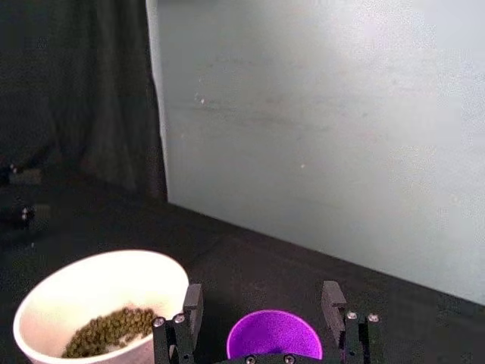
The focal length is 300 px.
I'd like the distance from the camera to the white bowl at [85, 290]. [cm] 29.1 centimetres, roughly.
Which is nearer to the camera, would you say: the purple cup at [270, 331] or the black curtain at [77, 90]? The purple cup is in front.
